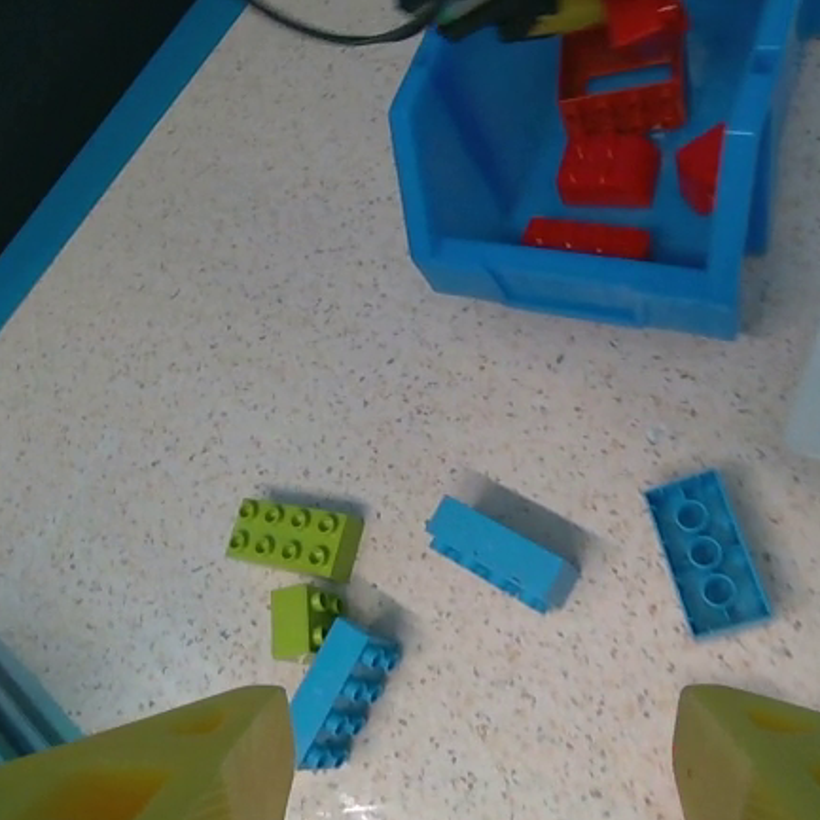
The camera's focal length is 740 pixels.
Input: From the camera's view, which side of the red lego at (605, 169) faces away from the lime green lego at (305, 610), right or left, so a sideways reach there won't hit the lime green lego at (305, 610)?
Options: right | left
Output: right
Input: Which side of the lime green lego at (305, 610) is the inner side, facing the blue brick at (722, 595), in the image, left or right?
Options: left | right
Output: right
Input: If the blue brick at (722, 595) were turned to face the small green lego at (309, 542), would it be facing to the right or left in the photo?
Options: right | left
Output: left
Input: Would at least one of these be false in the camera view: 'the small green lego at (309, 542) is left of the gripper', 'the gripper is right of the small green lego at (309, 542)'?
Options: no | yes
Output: no
